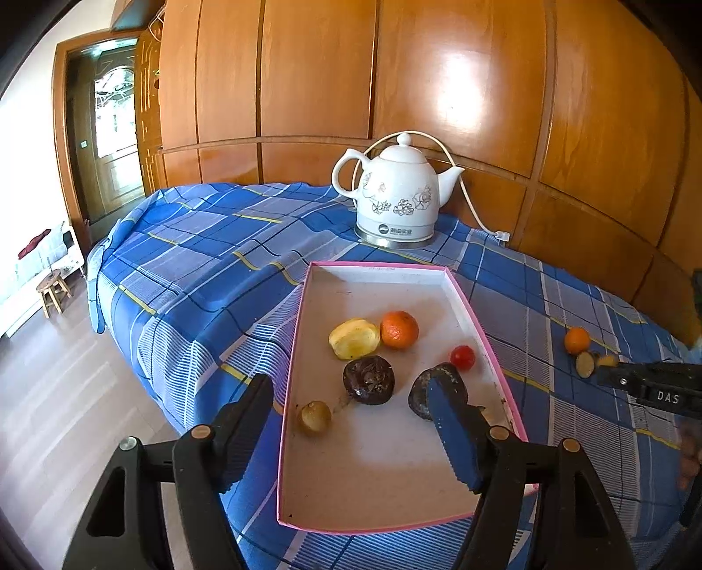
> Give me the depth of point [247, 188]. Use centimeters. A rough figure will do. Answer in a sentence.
Along the camera's viewing axis, point [247, 188] is 71 cm out.
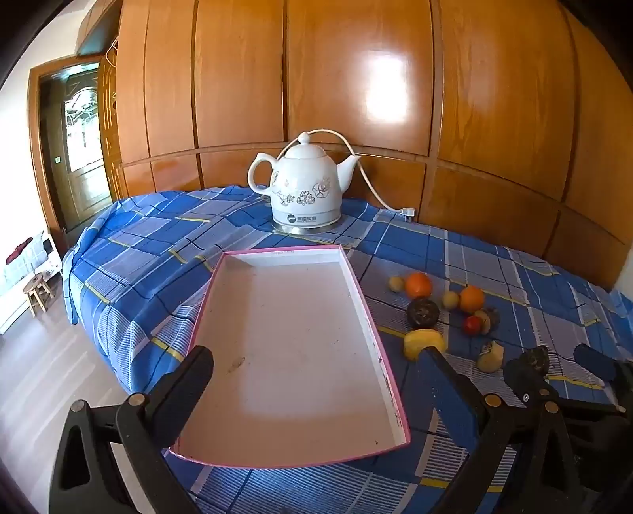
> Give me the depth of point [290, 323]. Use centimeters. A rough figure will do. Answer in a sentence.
Along the camera's viewing axis, point [290, 323] is 28 cm out.
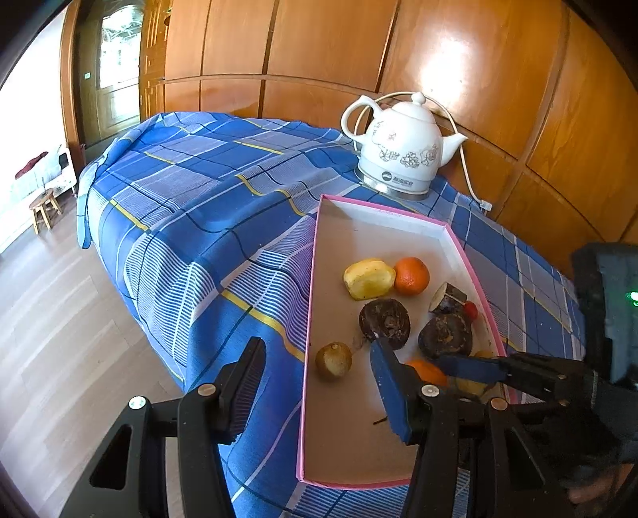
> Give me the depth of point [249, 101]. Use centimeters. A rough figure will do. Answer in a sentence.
Along the camera's viewing axis, point [249, 101] is 66 cm out.
